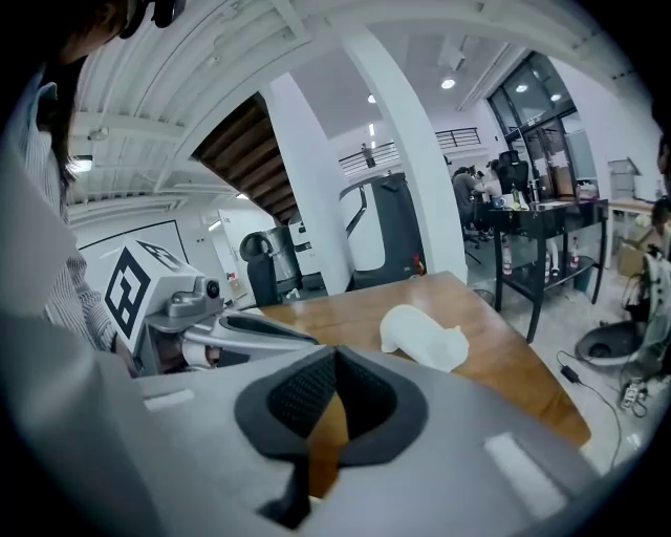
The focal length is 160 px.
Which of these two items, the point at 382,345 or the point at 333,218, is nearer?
the point at 382,345

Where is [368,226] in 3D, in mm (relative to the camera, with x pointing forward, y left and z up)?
(1377, -283, 361)

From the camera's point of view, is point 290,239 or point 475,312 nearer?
point 475,312

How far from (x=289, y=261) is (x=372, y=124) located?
19.157 feet

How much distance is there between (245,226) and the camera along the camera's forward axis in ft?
11.421

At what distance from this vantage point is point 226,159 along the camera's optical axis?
1.785 metres

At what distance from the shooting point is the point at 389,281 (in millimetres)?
1450

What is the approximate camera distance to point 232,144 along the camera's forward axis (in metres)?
1.610

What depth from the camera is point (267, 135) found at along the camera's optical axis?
169.5 centimetres

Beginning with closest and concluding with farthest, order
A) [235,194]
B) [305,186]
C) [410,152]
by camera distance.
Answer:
[410,152]
[305,186]
[235,194]

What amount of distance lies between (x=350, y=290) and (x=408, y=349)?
1.531 metres

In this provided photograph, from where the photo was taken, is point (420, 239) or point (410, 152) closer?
point (410, 152)

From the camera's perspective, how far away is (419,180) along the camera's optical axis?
79.3 cm

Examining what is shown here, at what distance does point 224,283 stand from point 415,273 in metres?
3.521

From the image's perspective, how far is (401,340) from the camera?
25.5cm

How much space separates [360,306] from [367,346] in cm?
18.8

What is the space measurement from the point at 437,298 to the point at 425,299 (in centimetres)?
3.6

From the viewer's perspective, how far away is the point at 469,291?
0.371 m

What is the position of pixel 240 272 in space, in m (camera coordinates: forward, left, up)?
(3.032, 2.028, -0.125)

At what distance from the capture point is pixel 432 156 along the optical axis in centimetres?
72.5

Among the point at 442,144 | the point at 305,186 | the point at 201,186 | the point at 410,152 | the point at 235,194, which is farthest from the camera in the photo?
the point at 442,144

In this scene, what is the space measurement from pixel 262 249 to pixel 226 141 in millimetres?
1945

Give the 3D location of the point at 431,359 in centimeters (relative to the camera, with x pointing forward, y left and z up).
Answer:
(21.2, -15.3, -15.1)
